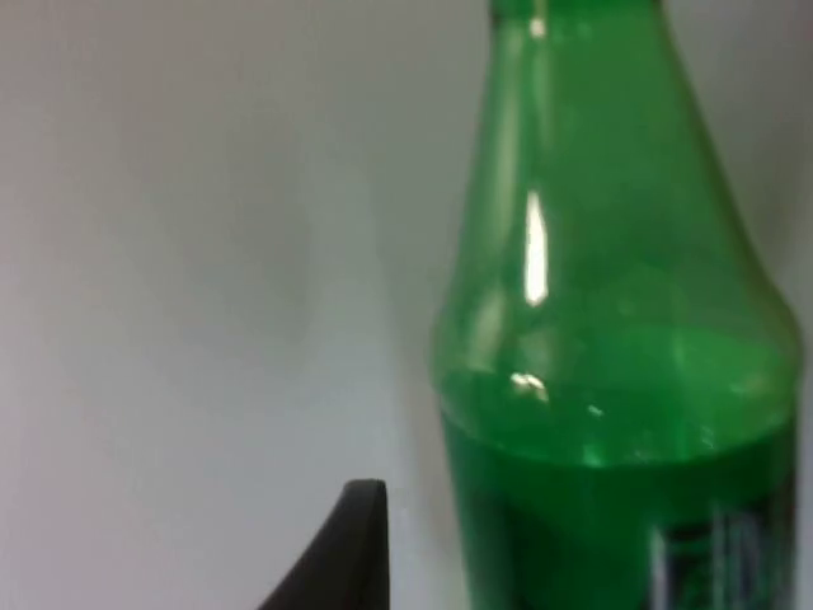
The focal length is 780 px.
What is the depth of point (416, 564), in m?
0.18
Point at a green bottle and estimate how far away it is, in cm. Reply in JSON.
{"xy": [605, 231], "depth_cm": 15.9}
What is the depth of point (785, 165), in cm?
17.0
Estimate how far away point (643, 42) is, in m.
0.15
